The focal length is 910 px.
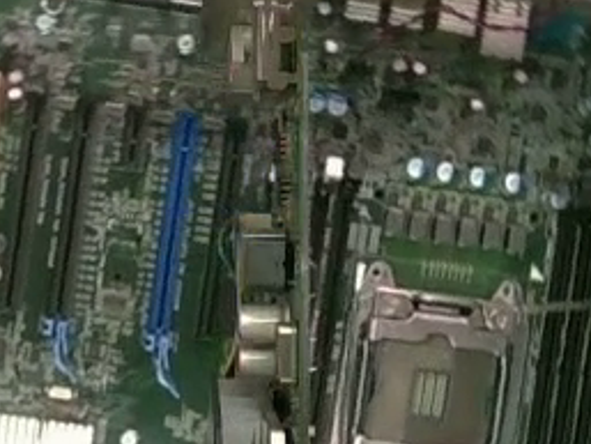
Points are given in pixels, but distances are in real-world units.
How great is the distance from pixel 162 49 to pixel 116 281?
3.84 inches

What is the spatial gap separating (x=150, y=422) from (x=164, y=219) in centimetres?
8.3

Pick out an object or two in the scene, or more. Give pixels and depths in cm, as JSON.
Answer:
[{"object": "open CPU socket", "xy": [433, 378], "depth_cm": 38.1}, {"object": "whole motherboard", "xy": [77, 274], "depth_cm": 36.4}]

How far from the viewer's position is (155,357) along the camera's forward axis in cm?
36.1

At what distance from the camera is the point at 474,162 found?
386mm

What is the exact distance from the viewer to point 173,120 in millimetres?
371

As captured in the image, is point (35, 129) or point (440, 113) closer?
point (35, 129)

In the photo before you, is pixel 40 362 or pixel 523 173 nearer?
pixel 40 362

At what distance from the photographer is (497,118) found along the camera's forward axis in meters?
0.388

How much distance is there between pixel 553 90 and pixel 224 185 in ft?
0.474

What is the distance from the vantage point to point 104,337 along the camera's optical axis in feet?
1.200

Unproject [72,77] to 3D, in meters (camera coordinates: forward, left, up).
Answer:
(0.367, 0.092, 0.060)

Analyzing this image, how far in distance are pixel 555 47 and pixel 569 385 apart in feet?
0.463

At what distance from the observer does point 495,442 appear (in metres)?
0.382

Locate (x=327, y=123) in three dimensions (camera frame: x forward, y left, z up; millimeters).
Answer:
(379, -13, 41)

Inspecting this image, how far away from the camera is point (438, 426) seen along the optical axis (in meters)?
0.380

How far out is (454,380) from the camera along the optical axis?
38.1 cm
